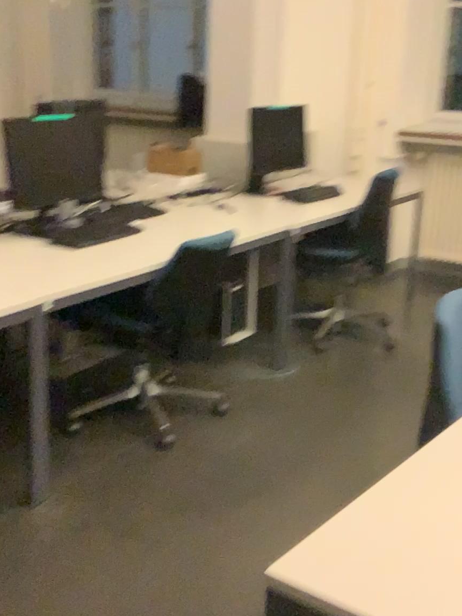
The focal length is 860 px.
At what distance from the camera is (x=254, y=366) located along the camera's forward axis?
422 centimetres

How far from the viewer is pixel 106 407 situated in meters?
3.59

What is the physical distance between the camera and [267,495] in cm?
304

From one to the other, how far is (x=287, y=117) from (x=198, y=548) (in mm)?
2907

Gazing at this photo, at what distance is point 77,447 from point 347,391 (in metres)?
1.33

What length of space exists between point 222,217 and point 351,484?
143cm

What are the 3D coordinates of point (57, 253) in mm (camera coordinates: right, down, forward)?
(-667, -207, 3301)

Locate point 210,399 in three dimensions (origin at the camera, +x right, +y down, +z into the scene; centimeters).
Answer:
(-9, 40, 383)

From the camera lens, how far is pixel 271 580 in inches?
52.2

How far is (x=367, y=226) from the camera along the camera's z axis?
4455 mm

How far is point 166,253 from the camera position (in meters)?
3.22

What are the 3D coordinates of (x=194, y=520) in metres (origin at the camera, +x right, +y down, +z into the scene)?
(-0.12, 0.70, 2.87)

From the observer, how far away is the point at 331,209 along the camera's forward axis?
4447 mm

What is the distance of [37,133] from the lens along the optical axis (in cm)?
359

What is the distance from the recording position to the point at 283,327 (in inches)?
186
